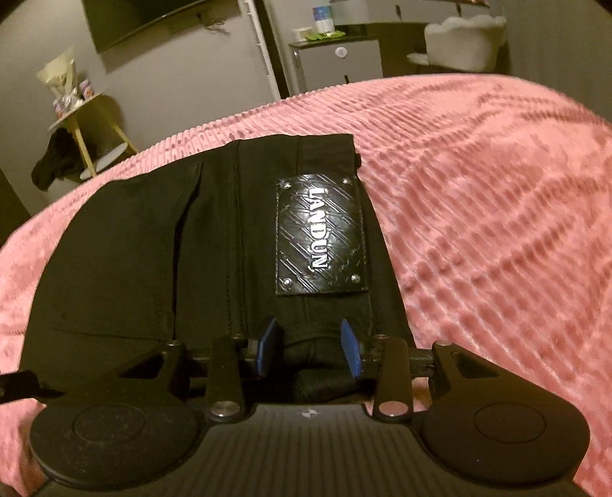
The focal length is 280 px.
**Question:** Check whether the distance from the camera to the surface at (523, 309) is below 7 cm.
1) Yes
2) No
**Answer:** 2) No

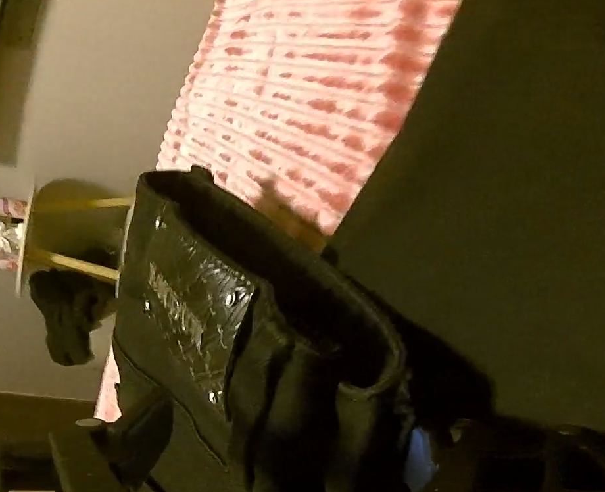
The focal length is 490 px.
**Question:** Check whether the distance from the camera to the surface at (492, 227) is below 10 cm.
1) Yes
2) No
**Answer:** 2) No

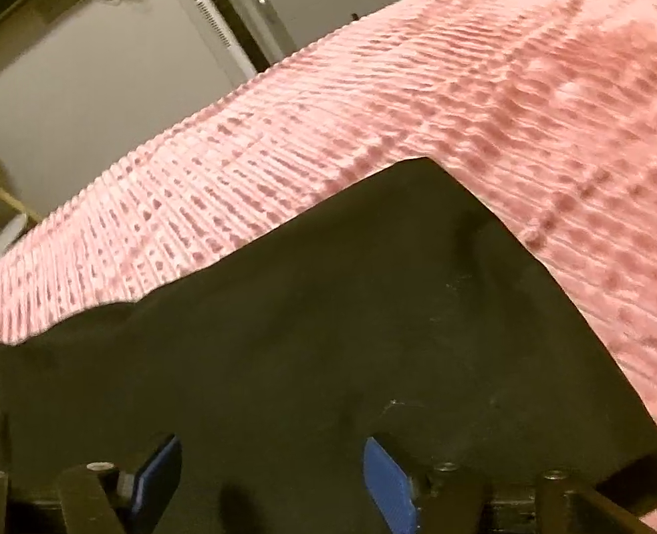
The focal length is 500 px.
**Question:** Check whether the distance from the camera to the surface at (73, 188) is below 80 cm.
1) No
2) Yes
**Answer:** 1) No

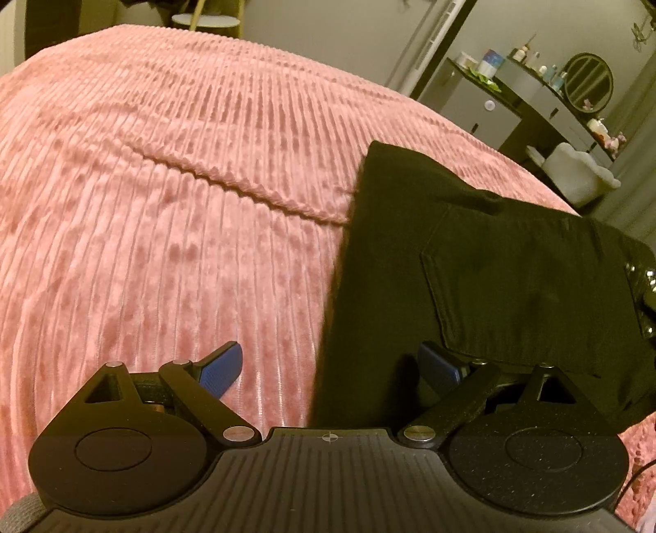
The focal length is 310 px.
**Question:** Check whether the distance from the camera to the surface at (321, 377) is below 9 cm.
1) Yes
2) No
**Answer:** 2) No

